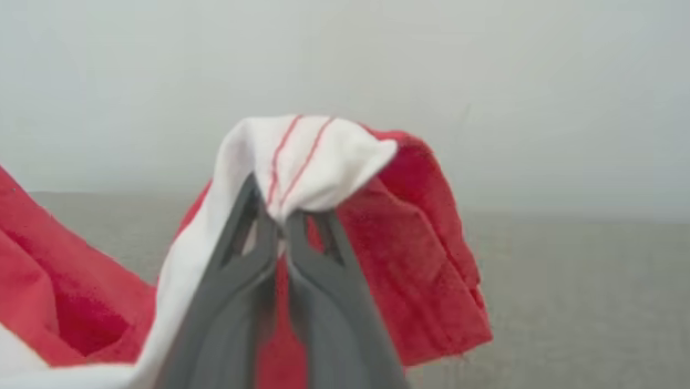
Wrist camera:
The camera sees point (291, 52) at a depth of 54cm.
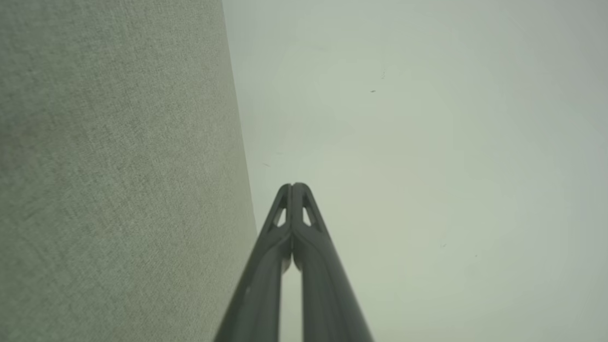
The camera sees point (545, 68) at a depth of 49cm.
